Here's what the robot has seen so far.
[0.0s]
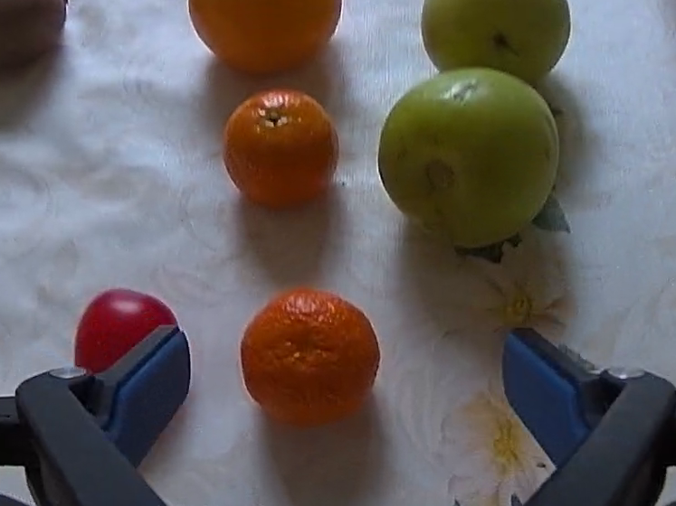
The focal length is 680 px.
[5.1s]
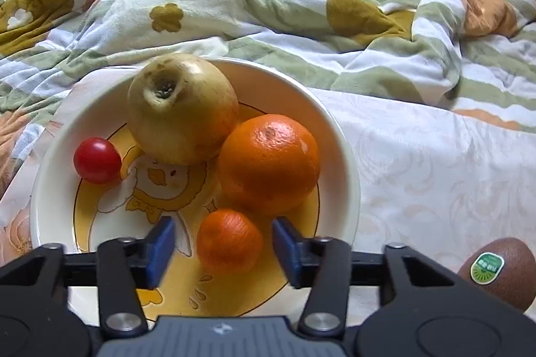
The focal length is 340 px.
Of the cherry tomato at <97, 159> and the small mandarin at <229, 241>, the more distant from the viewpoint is the cherry tomato.
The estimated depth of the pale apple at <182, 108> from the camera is 182 mm.
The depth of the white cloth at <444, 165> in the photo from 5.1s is 201 mm.
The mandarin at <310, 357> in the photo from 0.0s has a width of 36 mm.
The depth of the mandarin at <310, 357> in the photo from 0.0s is 159 mm.
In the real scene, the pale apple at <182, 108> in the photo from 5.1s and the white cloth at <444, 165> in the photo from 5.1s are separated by 183 mm, point to point.
